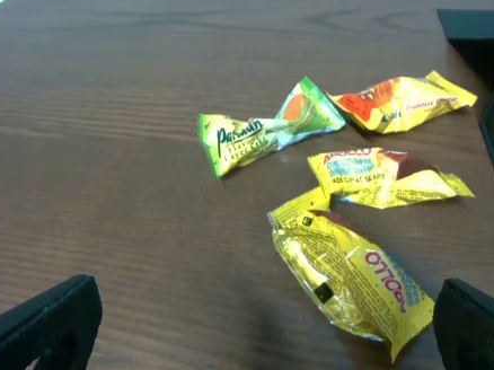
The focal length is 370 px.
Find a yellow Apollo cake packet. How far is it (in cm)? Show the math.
Position in the image: (370, 298)
Endpoints: (278, 208), (411, 339)
Size in the image = sqrt((411 - 278)^2 + (339 - 208)^2) = 187 px
Real size: about 10.4 cm
Distance = focal length * real size / size in the image = 370 * 10.4 / 187 = 20.6 cm
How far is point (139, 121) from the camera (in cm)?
36.0
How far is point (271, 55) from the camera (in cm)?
43.1
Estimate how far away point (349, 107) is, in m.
0.31
